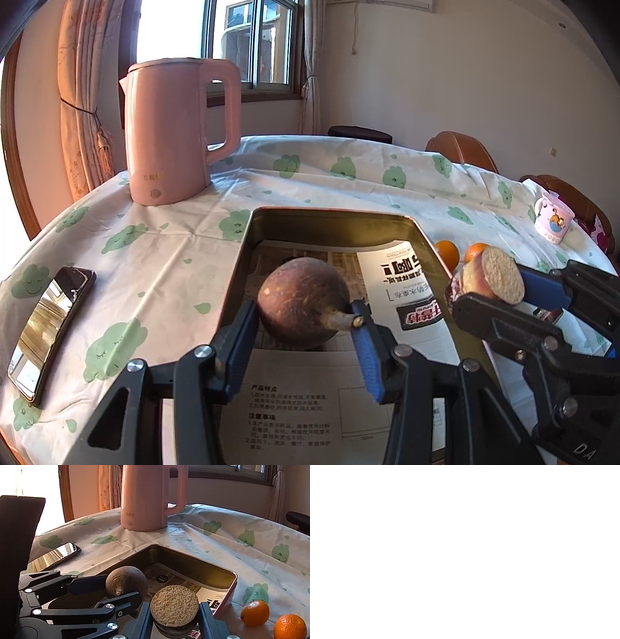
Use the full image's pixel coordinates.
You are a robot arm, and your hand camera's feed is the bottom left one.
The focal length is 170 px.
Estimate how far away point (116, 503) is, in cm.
95.2
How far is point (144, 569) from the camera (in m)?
0.289
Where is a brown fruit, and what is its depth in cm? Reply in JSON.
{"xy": [126, 582], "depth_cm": 17.3}
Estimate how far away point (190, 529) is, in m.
0.436
